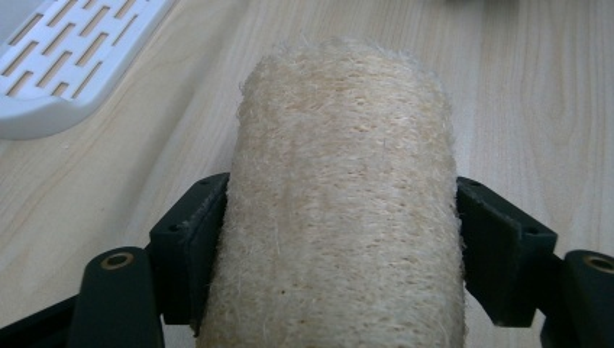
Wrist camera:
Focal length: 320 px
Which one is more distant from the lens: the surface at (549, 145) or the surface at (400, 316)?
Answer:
The surface at (549, 145).
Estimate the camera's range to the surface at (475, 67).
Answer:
6.0 inches.
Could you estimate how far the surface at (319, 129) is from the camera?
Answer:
2.4 inches.
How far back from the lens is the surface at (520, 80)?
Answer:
5.9 inches.
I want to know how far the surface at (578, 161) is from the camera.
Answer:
5.3 inches.
